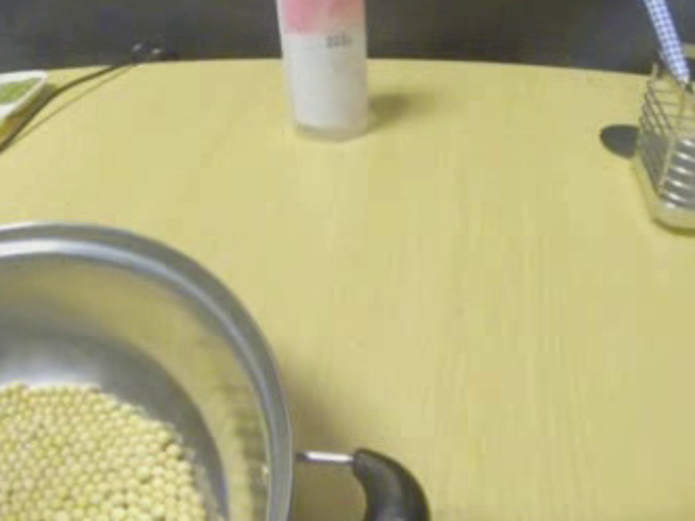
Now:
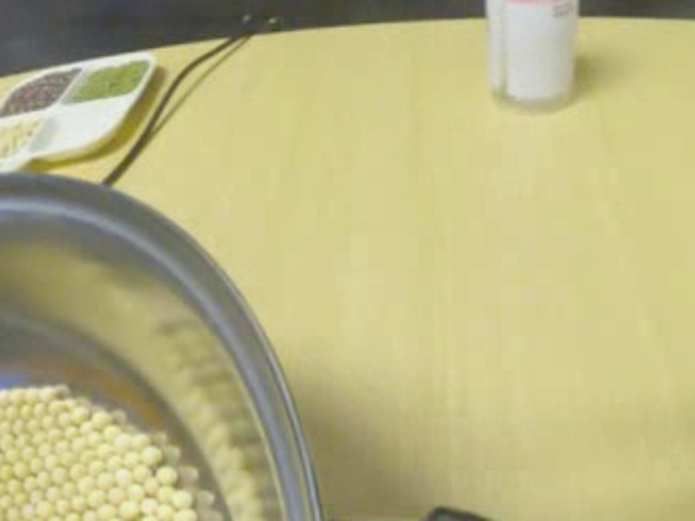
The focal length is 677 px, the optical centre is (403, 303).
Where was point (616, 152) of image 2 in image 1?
[372, 176]
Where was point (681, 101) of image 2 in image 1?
[474, 136]
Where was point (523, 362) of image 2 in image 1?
hidden
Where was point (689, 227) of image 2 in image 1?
[400, 246]
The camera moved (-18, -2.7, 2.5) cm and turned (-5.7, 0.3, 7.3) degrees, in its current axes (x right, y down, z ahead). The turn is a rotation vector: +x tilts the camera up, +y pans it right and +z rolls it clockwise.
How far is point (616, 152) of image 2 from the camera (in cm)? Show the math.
Same point in image 1: (372, 176)
Lens distortion: too large to triangulate
Depth by eye ≈ 42.3 cm
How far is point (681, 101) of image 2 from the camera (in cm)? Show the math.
Same point in image 1: (474, 136)
Lens distortion: too large to triangulate
Depth by eye ≈ 46.1 cm
